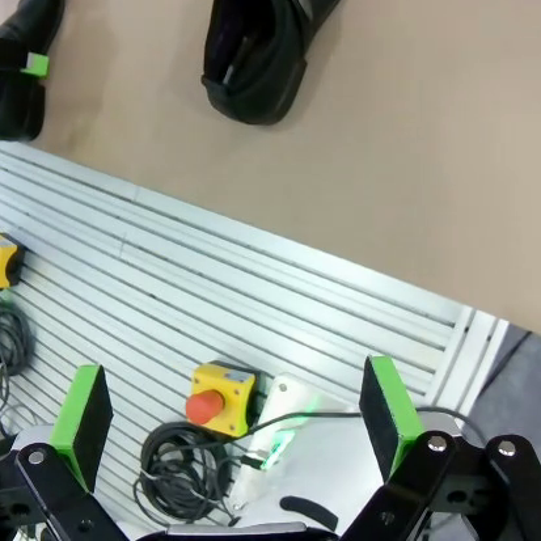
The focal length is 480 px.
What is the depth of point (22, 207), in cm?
82.1
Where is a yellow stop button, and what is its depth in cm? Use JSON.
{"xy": [212, 398], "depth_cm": 55.8}
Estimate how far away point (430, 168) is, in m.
0.39
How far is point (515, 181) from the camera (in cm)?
35.4
